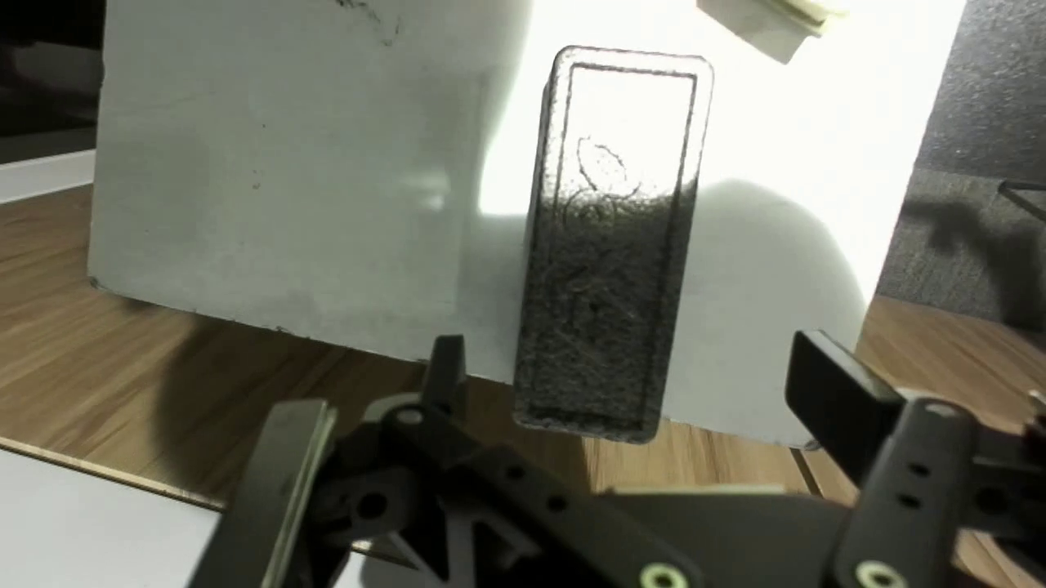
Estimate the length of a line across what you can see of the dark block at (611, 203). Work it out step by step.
Actual size ≈ 13.0 cm
Edge pixels: (579, 434), (633, 50)
Size in the image = √((633 - 579)² + (434 - 50)²) = 388 px
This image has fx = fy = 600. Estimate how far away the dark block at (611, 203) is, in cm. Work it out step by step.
Distance = focal length × actual size / size in the image = 600 × 13.0 / 388 = 20.1 cm
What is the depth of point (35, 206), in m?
0.724
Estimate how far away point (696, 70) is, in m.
0.194
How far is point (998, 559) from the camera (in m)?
0.476
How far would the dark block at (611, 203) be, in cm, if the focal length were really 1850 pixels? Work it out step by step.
Distance = focal length × actual size / size in the image = 1850 × 13.0 / 388 = 62.0 cm
